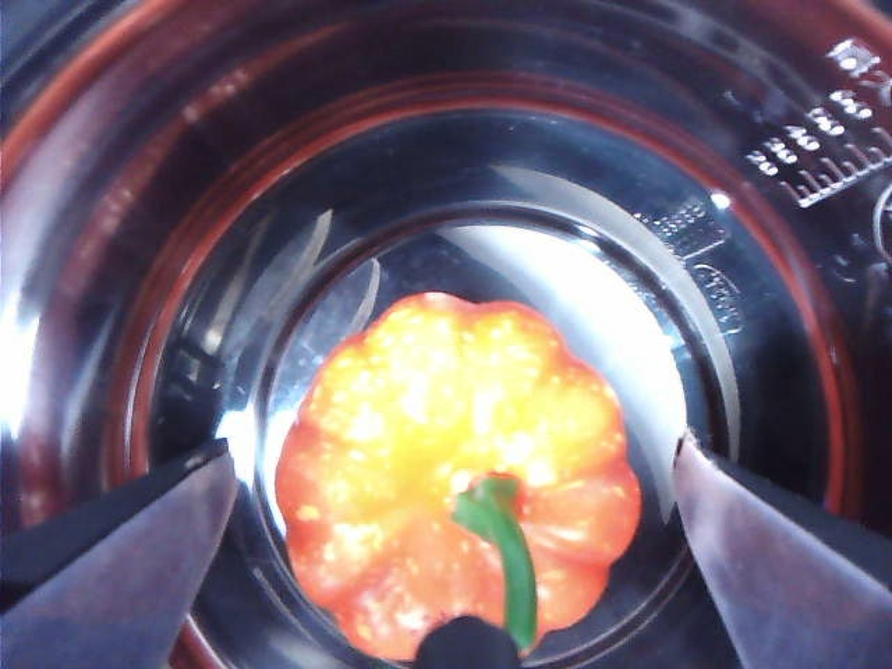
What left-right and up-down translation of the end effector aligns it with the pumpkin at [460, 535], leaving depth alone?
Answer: 0.1 cm to the right; 0.4 cm down.
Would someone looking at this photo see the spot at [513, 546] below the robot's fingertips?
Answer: Yes.
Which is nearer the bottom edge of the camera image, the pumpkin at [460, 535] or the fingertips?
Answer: The pumpkin at [460, 535].
